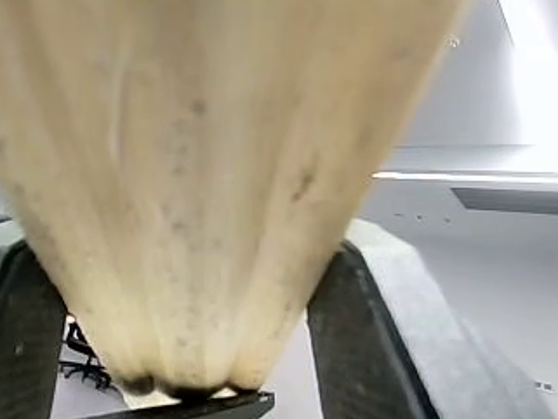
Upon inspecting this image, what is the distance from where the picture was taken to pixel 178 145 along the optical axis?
57 mm

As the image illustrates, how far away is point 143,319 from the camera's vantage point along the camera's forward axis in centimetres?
8.4

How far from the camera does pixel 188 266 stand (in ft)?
0.23

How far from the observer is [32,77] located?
0.166 feet

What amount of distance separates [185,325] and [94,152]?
40mm

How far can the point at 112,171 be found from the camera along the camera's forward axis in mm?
58

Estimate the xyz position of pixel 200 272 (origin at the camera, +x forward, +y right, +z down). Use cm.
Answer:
(7.3, -1.1, 0.9)

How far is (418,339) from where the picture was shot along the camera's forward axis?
0.07 meters

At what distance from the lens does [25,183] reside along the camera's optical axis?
59 millimetres

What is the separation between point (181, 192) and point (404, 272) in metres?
0.03

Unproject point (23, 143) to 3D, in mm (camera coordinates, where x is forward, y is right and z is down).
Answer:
(55, -28, -7)

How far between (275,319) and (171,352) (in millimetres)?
21

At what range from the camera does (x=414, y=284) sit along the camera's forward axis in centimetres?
7.3

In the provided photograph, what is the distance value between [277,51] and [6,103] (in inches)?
1.14

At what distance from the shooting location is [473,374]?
6.5cm

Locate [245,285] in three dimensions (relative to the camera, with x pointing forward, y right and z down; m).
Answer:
(0.078, -0.005, 0.011)
